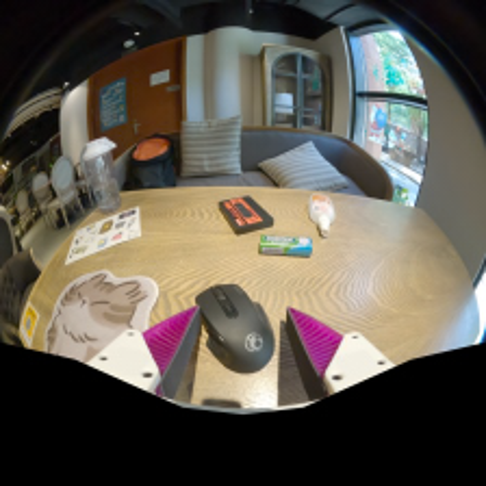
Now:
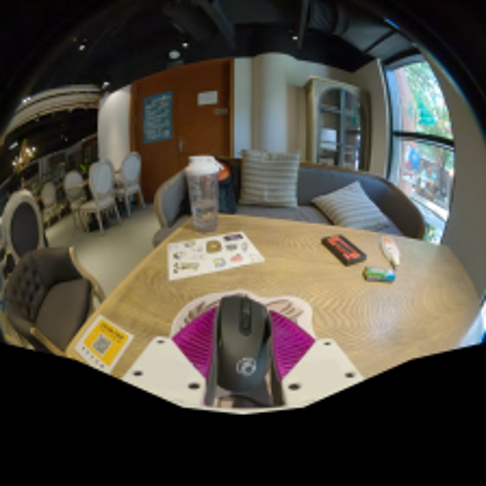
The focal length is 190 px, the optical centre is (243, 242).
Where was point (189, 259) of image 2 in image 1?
[84, 242]
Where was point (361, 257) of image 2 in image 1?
[263, 222]
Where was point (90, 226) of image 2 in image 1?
[57, 223]
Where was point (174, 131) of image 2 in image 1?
[129, 115]
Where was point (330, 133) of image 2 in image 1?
[286, 97]
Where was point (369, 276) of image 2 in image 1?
[264, 248]
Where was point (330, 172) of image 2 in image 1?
[278, 134]
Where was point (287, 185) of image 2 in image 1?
[229, 152]
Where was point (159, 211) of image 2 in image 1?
hidden
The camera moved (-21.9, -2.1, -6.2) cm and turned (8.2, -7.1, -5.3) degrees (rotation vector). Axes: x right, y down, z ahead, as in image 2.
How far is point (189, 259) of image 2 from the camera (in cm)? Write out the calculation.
Match in image 1: (84, 242)
Lens distortion: too large to triangulate
Estimated depth ≈ 44.6 cm
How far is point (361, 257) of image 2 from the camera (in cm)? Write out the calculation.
Match in image 1: (263, 222)
Lens distortion: too large to triangulate
Estimated depth ≈ 41.8 cm
